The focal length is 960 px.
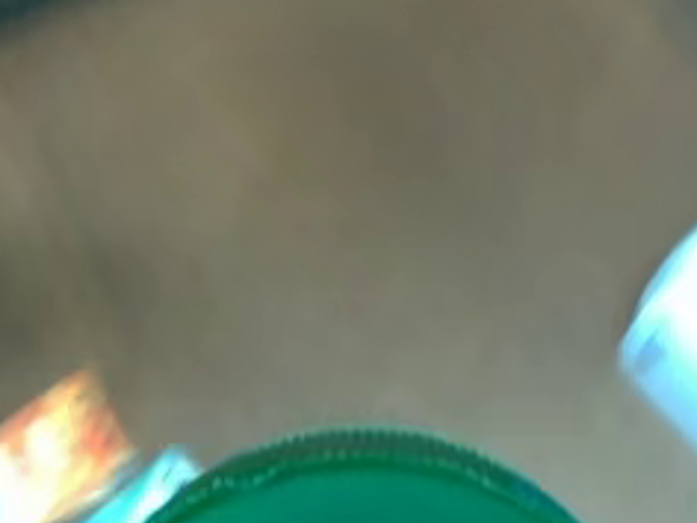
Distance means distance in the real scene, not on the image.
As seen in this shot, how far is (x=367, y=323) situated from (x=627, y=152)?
175 millimetres

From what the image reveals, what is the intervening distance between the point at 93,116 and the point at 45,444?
200 mm

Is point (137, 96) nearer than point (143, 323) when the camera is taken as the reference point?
No

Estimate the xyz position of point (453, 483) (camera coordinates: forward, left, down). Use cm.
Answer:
(8.0, -0.9, 1.8)

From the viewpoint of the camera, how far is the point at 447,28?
563 millimetres

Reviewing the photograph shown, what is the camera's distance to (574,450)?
441 millimetres

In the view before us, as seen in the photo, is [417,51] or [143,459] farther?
[417,51]

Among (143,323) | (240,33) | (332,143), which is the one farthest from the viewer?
(240,33)

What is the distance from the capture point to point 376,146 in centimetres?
52.5

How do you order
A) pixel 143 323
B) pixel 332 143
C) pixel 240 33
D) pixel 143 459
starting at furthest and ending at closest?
pixel 240 33, pixel 332 143, pixel 143 323, pixel 143 459

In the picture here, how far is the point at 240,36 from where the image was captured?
1.853ft

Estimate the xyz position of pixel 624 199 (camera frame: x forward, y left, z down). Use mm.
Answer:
(504, -147, -33)

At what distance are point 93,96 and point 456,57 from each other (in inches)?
8.20

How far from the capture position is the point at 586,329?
0.470 m

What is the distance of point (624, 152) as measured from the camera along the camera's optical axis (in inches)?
20.42

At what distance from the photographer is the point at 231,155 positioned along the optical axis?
20.73 inches

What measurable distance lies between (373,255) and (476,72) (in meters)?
0.133

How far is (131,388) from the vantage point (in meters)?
0.466

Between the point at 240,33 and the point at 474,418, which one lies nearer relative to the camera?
the point at 474,418

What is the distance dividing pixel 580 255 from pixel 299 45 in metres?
0.204

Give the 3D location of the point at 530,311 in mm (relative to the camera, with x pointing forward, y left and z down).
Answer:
(476, -91, 25)

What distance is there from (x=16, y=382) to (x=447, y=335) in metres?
0.210

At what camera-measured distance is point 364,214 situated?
0.505 metres
